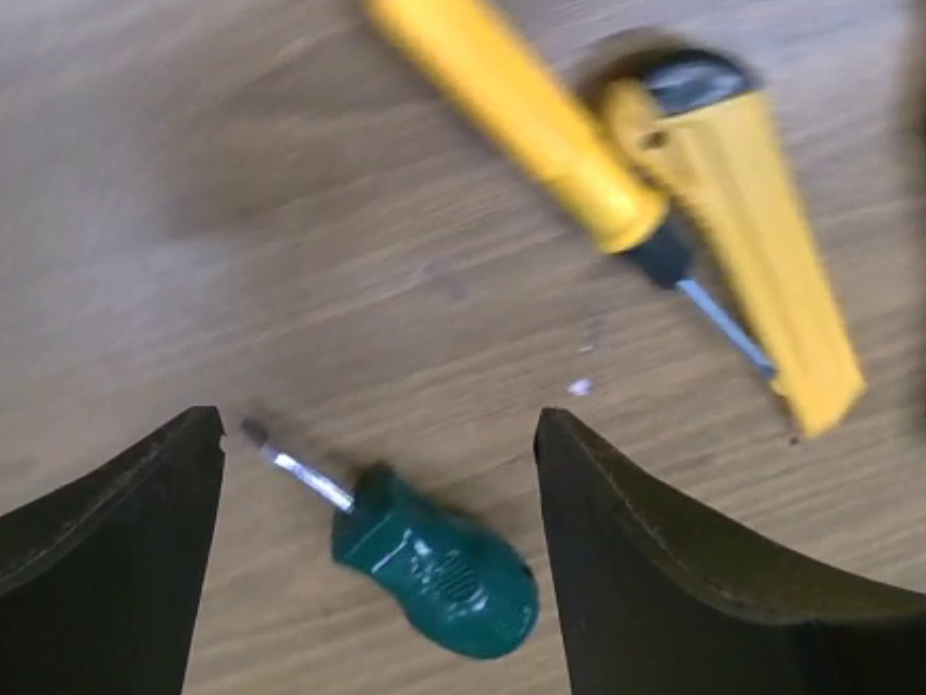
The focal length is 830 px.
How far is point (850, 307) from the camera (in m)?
0.23
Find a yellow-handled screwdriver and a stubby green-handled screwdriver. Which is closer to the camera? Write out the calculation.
Yellow-handled screwdriver: at (421, 1), depth ~ 15.8 cm
Stubby green-handled screwdriver: at (464, 587), depth ~ 21.4 cm
Comparison: 15.8 < 21.4
Answer: yellow-handled screwdriver
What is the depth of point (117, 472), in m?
0.11
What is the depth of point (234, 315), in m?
0.20
